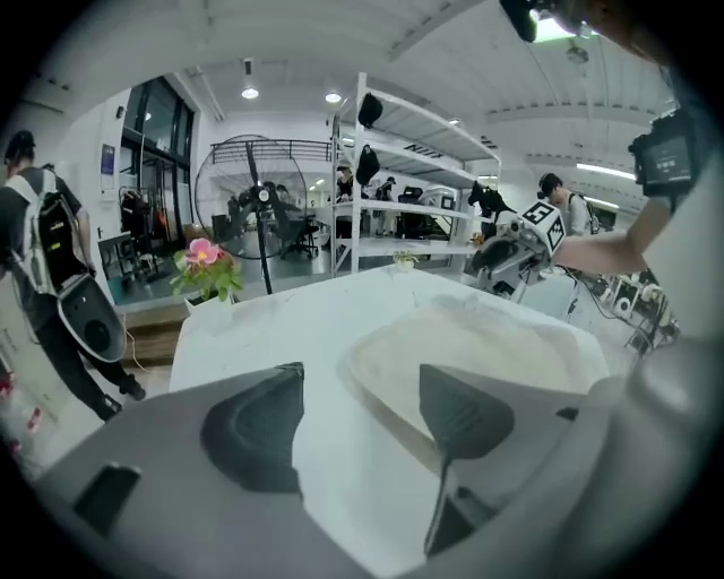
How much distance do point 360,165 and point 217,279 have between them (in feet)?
3.588

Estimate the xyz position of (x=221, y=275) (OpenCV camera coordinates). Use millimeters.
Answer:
(-227, -16, 231)

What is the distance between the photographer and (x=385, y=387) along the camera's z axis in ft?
0.619

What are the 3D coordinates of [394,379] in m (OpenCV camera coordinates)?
(0.042, 0.121, 0.200)

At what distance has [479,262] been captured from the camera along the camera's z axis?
11.54 inches

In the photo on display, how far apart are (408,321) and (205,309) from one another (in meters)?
0.358

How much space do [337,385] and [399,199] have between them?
9.761ft

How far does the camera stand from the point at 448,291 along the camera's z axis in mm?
457

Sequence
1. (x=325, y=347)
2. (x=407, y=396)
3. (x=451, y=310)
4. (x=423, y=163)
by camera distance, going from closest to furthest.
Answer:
(x=407, y=396)
(x=325, y=347)
(x=451, y=310)
(x=423, y=163)

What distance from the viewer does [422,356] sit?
0.771 feet

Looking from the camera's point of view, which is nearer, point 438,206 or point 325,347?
point 325,347

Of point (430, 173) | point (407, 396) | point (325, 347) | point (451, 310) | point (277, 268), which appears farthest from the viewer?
point (277, 268)

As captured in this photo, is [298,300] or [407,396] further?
[298,300]

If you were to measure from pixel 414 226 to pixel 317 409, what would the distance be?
291.4 cm

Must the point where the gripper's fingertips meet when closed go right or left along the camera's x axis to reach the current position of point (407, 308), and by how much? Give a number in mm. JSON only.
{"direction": "right", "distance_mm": 94}

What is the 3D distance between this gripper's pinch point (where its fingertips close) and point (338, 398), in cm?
10.4

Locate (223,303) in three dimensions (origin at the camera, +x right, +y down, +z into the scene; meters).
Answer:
(-0.234, 0.032, 0.243)

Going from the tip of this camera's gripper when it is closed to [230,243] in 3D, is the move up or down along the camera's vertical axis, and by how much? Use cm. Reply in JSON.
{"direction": "up", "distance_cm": 29.4}

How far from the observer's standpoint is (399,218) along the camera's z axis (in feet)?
8.669

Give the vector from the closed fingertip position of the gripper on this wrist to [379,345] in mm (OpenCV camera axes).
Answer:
(20, 41, 148)

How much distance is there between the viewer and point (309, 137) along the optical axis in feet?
16.424

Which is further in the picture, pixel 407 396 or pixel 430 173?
pixel 430 173

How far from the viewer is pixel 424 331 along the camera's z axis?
0.289 m

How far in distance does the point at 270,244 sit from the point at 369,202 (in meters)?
0.756

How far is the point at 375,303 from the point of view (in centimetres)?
38.1

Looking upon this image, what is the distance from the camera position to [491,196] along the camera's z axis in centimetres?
157.0

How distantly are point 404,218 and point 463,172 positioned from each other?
132.9 centimetres
